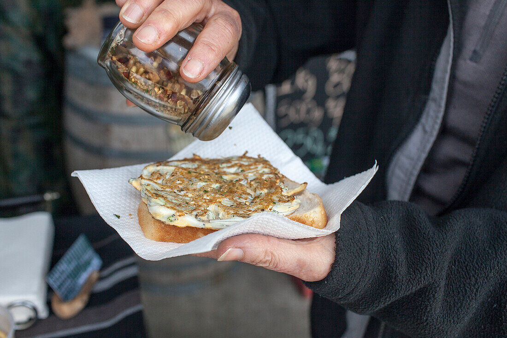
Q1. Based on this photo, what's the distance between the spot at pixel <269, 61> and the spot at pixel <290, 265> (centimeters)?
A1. approx. 23.7 centimeters

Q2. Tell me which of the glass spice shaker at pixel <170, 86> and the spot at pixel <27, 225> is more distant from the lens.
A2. the spot at pixel <27, 225>

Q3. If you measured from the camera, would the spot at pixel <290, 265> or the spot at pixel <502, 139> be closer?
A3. the spot at pixel <290, 265>

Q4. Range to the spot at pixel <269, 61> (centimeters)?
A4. approx. 48.3 centimeters

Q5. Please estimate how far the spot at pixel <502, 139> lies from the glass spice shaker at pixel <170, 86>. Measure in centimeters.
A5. approx. 24.1 centimeters

